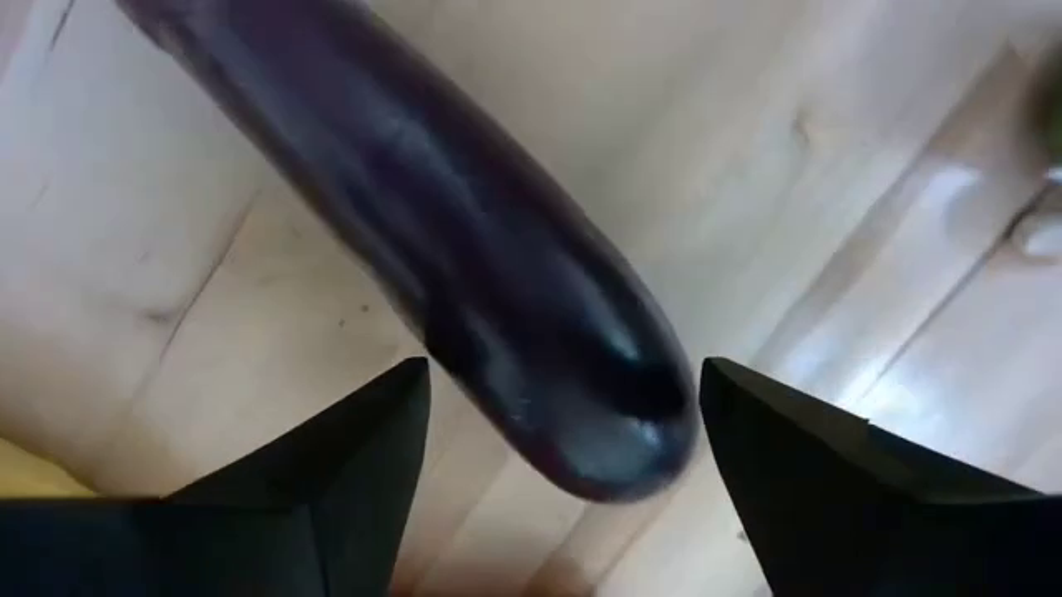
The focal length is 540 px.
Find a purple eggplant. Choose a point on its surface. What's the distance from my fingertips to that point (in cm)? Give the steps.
Where the fingertips would meet: pixel (581, 388), depth ≈ 10.9 cm
Purple eggplant: pixel (515, 289), depth ≈ 8.7 cm
Forward = object depth − fingertip depth = 8.7 − 10.9 = -2.2 cm
Right of the fingertips ≈ -1.3 cm
Down from the fingertips ≈ -2.0 cm
Distance = √(forward² + right² + down²) = √((-2.2)² + (-1.3)² + (-2.0)²) = 3.2 cm
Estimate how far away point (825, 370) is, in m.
0.16
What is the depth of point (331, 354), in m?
0.13
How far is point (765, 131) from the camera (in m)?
0.13
